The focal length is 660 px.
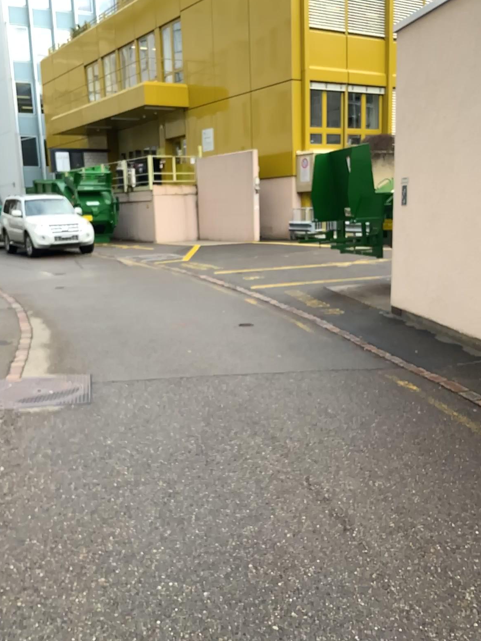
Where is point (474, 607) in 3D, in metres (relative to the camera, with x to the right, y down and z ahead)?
(0.90, 1.11, 2.54)

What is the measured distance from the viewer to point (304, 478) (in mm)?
3658

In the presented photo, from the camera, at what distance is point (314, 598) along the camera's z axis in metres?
2.57

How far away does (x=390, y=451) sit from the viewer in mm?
4044

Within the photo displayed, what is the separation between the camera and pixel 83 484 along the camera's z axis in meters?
3.54

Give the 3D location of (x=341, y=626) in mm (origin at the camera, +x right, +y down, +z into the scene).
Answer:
(375, 1133, 2411)

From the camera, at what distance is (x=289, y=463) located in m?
3.86

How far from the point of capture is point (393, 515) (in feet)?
10.6

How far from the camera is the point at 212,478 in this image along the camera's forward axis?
363 centimetres

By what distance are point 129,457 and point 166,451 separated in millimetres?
229

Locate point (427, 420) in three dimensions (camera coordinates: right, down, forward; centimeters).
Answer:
(128, 69, 451)

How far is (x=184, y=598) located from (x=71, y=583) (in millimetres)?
485

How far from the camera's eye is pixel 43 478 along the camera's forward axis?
3611 millimetres

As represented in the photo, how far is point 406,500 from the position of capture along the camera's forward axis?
11.2ft
